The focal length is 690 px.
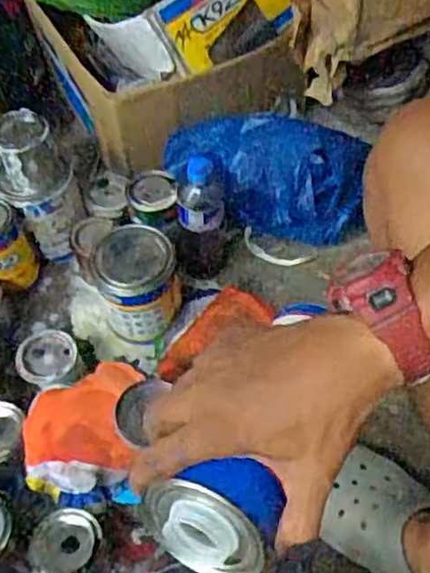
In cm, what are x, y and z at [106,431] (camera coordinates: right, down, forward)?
(-11.2, 15.0, 72.5)

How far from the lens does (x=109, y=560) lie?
2.517 feet

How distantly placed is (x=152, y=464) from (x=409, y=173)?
0.887 feet

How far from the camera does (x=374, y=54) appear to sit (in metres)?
0.944

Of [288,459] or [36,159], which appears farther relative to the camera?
[36,159]

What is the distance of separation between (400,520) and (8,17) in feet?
3.220

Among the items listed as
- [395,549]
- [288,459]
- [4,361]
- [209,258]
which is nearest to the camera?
[288,459]

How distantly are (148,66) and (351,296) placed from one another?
0.699 m

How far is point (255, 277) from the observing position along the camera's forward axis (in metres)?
0.998

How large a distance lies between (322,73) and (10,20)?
1.786 ft

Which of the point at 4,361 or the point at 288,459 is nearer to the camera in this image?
the point at 288,459

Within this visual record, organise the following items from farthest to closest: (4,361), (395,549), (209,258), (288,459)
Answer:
(209,258), (4,361), (395,549), (288,459)

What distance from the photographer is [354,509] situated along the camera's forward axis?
729 mm

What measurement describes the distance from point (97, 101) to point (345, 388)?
27.64 inches

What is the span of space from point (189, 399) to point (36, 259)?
60.8 cm

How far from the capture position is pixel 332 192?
91.3cm

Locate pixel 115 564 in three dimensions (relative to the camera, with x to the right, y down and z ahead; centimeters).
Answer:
(-10.9, 30.4, 76.2)

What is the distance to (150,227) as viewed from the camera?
35.20 inches

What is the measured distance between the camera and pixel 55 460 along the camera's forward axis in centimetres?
73.2

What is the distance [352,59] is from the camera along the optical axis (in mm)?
934

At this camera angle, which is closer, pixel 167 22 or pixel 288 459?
pixel 288 459

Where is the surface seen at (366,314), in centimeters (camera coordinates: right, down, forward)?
(8.3, 1.5, 37.7)

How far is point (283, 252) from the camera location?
99.7 centimetres
